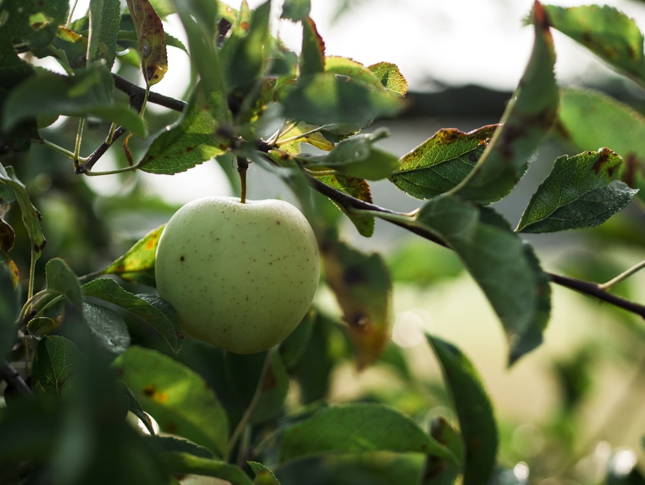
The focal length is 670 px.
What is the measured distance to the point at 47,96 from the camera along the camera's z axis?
0.82 feet

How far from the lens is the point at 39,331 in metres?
0.36

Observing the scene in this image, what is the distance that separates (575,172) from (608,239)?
3.29ft

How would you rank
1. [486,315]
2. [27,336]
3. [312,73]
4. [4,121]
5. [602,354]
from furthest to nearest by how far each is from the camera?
[486,315], [602,354], [27,336], [312,73], [4,121]

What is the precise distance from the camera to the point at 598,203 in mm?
385

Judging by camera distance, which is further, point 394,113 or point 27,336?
point 27,336

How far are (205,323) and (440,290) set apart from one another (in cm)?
86

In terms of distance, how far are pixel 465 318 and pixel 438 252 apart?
258 centimetres

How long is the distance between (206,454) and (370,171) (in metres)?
0.18

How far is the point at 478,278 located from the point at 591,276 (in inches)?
43.9

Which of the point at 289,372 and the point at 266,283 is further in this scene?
the point at 289,372

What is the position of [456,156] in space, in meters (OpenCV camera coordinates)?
(0.08, -0.05, 0.38)

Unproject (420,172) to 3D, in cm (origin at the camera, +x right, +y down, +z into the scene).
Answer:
(6, -4, 38)

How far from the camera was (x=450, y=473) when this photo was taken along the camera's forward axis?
20.2 inches

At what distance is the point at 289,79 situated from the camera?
0.34m

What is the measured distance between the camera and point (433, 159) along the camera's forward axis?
1.25ft

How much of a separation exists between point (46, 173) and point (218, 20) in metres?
0.54

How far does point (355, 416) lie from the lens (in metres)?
0.47

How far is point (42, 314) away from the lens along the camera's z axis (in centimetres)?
39

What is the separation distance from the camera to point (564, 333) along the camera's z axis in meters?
3.73

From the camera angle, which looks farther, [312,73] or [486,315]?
[486,315]

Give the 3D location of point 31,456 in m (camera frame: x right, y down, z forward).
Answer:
(-0.10, 0.07, 0.22)

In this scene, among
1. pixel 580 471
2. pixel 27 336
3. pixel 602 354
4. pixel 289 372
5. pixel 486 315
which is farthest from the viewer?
pixel 486 315
